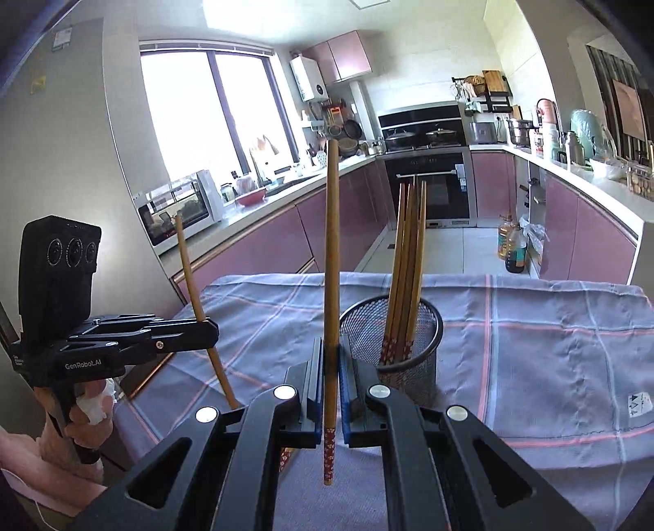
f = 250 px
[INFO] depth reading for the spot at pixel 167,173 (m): 1.1
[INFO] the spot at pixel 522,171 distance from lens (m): 1.3
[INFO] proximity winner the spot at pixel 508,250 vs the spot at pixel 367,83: spot at pixel 508,250
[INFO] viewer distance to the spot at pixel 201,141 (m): 1.3
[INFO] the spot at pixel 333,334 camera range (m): 0.1
